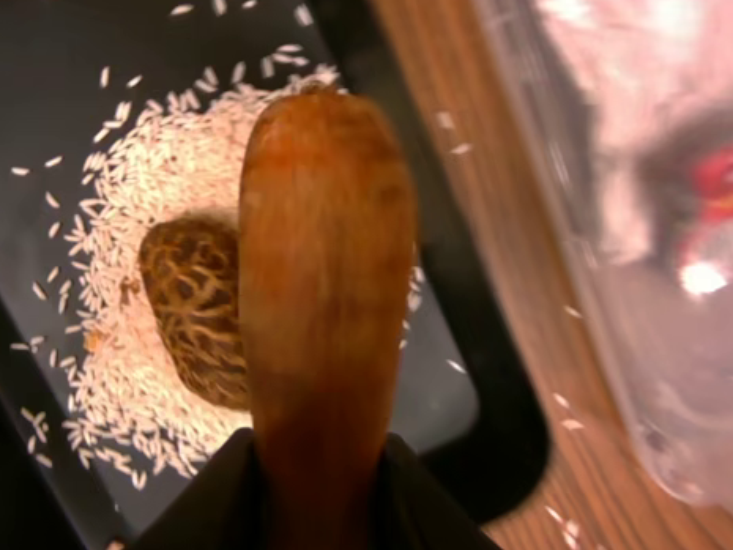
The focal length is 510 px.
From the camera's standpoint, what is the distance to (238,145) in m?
0.178

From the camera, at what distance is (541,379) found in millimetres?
211

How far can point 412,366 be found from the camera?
7.88 inches

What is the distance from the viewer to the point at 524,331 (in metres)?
0.207

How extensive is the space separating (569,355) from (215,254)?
143mm

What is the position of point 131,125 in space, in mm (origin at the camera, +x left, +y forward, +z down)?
(83, 173, -53)

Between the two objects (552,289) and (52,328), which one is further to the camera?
(552,289)

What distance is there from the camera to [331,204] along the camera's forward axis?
0.068 meters

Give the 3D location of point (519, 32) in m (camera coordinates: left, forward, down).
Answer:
(-0.053, 0.184, -0.085)

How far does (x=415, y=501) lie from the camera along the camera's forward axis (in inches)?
2.66

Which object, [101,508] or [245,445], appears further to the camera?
[101,508]

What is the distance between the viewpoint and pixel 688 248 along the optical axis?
7.41 inches

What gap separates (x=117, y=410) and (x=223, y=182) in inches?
3.74

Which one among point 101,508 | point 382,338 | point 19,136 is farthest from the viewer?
point 101,508

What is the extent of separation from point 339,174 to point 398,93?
0.129m

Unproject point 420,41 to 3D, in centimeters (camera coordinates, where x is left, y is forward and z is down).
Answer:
(-1.9, 18.7, -8.4)

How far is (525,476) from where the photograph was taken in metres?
0.176

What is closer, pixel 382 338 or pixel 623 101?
pixel 382 338

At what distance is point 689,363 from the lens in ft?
0.705

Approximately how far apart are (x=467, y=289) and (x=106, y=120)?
142 mm

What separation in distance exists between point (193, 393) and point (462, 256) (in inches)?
4.45

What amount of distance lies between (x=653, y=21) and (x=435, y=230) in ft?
0.299

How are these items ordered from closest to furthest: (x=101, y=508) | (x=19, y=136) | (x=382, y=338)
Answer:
(x=382, y=338) → (x=19, y=136) → (x=101, y=508)
